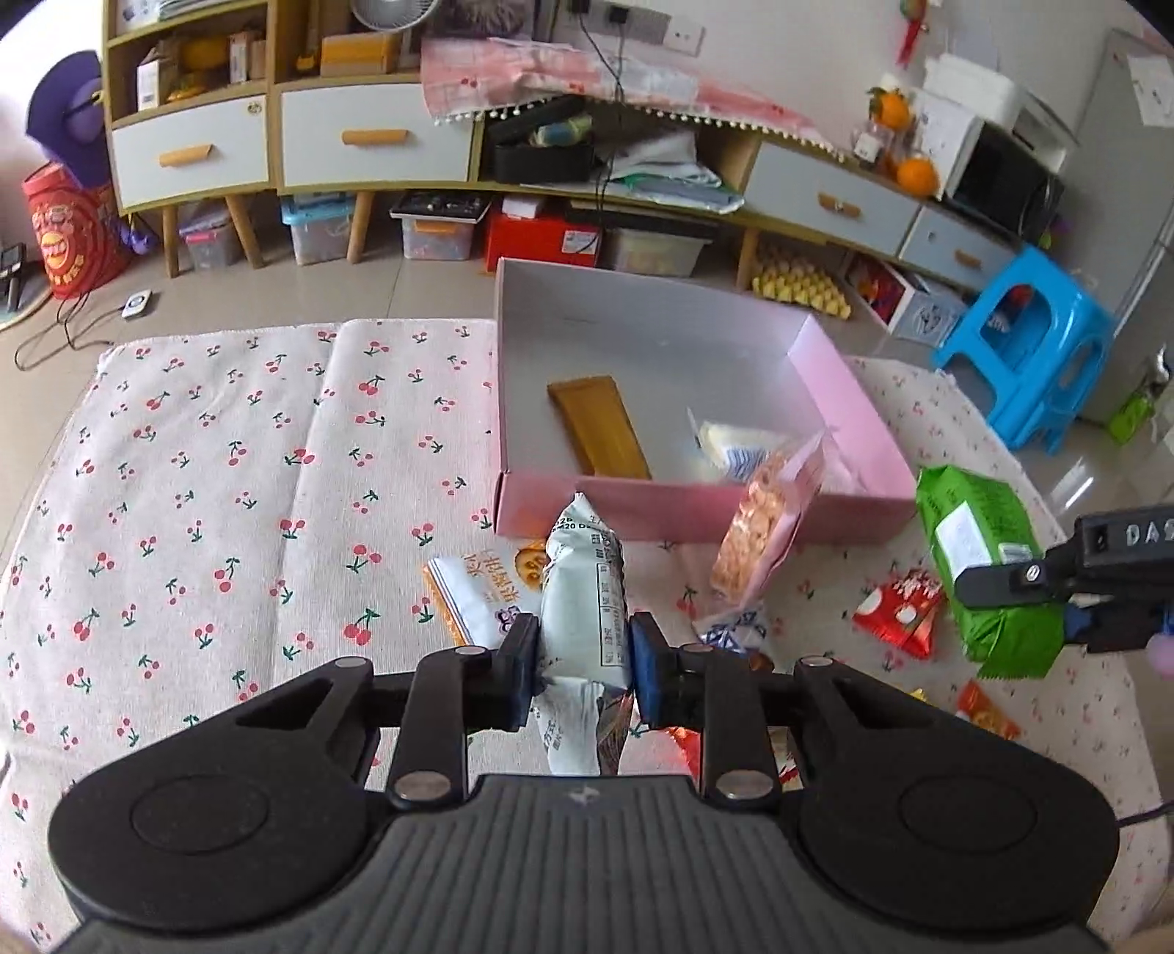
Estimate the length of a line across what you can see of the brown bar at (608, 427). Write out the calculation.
Real size ≈ 3.6 cm
Endpoints: (570, 443), (629, 419)
Apparent size = √((629 − 570)² + (443 − 419)²) = 64 px
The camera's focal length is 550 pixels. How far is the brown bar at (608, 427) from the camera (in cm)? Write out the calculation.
Distance from the camera = focal length × real size / apparent size = 550 × 3.6 / 64 = 30.9 cm
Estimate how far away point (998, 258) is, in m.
1.09
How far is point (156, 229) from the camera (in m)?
0.81
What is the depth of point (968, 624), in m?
0.17
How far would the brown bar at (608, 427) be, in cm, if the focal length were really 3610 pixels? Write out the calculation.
Distance from the camera = focal length × real size / apparent size = 3610 × 3.6 / 64 = 203.1 cm
